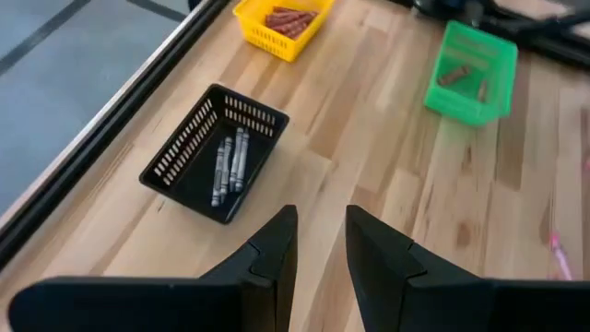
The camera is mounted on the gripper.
Operator: Which of right or left would make the claim 'the grey crayon at x=246, y=135 isn't on the gripper's ___' a lie, judging by the camera view?
Robot: Left.
Operator: If pixels are streamed from the bottom row upward, does the grey-blue crayon at x=216, y=198 arrive before the grey crayon at x=246, y=135?
Robot: Yes.
